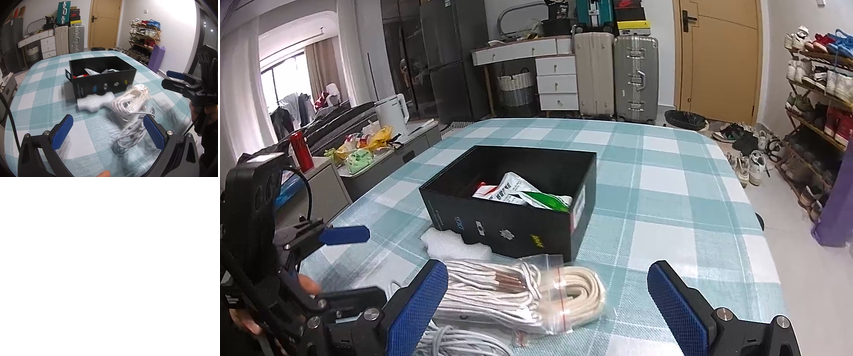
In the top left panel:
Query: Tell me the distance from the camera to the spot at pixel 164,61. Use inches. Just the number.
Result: 48.6
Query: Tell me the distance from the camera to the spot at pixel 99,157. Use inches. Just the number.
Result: 4.4
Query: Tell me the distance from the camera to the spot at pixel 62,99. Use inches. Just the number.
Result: 8.0
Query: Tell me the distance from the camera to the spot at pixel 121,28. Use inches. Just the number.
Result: 79.9
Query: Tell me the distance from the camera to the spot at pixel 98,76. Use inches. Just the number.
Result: 7.1
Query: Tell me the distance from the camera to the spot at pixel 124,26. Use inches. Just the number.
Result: 74.0
